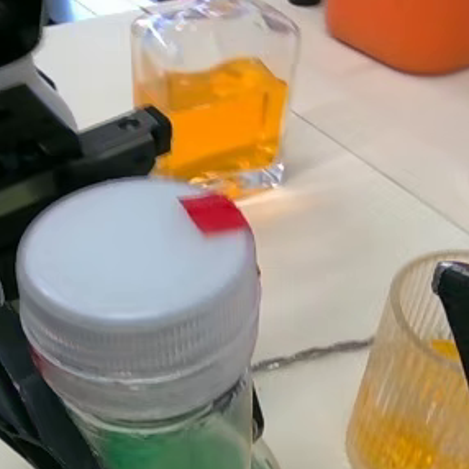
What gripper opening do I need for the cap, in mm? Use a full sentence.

The true width of the cap is 33 millimeters.

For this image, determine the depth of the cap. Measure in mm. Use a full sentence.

From where the picture was taken, the cap is about 82 millimeters away.

